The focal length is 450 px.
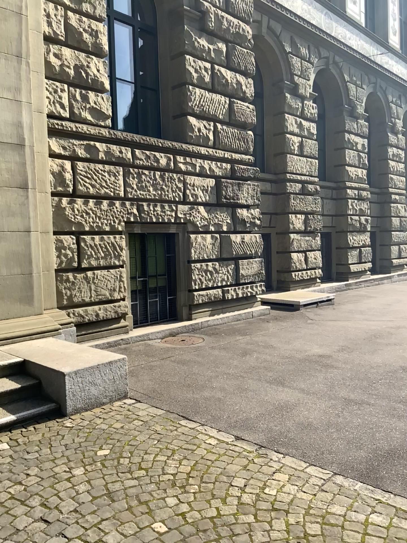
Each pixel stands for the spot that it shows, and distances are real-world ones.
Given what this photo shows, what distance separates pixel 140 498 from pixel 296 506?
0.92m

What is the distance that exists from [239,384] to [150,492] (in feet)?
6.59

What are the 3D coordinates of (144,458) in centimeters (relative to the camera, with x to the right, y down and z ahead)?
(-41, 134, 316)

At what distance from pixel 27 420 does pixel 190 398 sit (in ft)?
4.72

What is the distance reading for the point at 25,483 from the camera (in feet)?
9.46

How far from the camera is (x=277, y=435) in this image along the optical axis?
138 inches

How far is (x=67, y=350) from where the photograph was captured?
464 cm

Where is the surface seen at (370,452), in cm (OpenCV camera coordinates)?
(120, 133, 323)

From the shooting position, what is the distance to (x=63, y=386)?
158 inches

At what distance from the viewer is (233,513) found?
8.27ft

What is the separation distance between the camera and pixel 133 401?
4.38m

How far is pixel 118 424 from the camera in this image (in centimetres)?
377

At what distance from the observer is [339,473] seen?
2.95m

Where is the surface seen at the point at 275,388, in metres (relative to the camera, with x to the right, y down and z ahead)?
(0.73, 1.22, 4.50)

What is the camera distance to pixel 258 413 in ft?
12.8
